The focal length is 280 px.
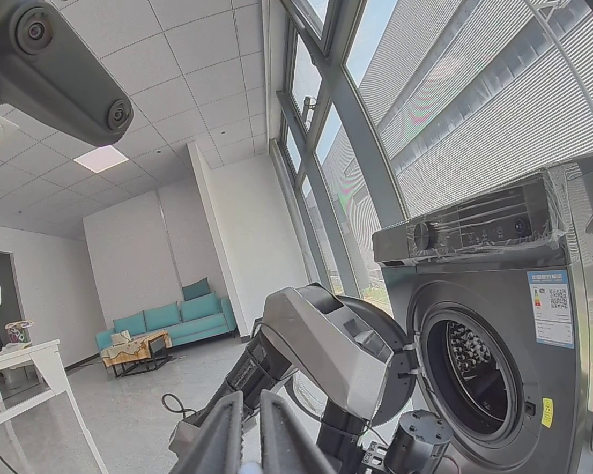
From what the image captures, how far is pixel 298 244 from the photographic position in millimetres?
5050

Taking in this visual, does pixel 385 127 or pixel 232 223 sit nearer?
pixel 385 127

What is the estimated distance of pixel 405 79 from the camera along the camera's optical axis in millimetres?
1286

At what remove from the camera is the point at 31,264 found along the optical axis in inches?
154.07

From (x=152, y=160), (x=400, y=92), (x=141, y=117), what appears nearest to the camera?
(x=400, y=92)

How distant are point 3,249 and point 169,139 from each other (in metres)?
3.81

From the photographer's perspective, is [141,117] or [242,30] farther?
[141,117]

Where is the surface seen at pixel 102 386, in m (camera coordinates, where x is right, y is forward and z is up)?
(-2.487, 2.788, -1.972)

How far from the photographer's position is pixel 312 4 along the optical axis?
1.81 m

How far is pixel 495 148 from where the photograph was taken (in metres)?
0.90

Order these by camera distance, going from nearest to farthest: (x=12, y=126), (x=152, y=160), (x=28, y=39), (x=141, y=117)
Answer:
1. (x=28, y=39)
2. (x=12, y=126)
3. (x=141, y=117)
4. (x=152, y=160)

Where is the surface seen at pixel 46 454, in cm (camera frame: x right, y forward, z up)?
(-171.0, 113.0, -156.4)

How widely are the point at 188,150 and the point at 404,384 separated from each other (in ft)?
14.48

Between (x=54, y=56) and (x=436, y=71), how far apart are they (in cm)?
136.7

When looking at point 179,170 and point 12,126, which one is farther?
point 179,170

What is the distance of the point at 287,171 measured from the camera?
4.89 meters

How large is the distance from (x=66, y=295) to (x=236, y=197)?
4.20 meters

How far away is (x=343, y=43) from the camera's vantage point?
1.59 metres

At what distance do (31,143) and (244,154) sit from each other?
139.28 inches

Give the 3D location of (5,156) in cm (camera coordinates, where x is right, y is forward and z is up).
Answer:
(-340.3, 215.0, 103.1)

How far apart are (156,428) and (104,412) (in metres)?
0.89

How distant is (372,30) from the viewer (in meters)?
1.35

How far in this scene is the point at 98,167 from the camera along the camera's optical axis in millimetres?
3465
